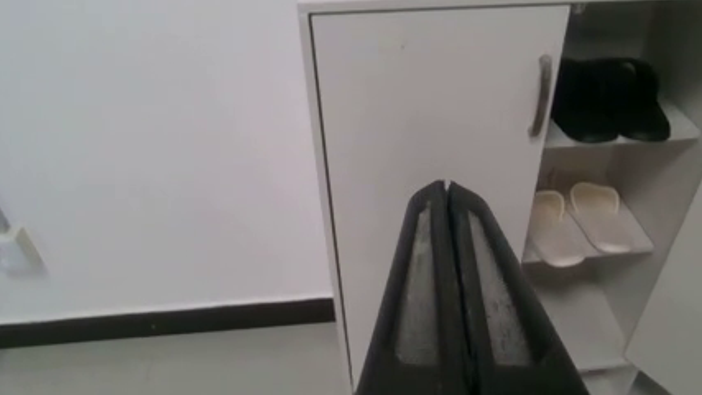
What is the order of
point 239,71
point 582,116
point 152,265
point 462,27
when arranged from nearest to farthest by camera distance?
point 462,27 → point 582,116 → point 239,71 → point 152,265

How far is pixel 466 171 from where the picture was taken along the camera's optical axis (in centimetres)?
55.0

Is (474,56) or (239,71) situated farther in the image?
(239,71)

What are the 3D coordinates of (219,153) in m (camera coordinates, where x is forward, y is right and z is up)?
(0.838, -0.196, 0.065)

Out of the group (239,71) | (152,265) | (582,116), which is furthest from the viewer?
(152,265)

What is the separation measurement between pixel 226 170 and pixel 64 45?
261 mm

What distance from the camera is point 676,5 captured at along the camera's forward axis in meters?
0.662

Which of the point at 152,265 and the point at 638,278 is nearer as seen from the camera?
the point at 638,278

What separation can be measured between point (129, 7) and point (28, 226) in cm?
42.1

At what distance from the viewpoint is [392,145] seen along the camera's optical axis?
0.522 metres

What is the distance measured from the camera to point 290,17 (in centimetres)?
71.4

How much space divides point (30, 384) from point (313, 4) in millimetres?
945

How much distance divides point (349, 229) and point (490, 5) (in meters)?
0.264

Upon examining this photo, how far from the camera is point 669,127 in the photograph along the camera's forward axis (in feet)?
2.011

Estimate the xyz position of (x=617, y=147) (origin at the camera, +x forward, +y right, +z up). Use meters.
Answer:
(0.842, 0.433, 0.082)

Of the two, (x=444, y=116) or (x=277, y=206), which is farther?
(x=277, y=206)

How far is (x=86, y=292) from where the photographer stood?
3.300ft

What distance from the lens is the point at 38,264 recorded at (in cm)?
95.9

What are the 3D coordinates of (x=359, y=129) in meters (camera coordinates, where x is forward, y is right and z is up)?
(0.508, 0.009, 0.063)

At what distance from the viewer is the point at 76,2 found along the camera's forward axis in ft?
2.310

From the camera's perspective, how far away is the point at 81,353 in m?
1.063

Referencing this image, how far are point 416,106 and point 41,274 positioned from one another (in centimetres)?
79.1

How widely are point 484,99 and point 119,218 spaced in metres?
0.655
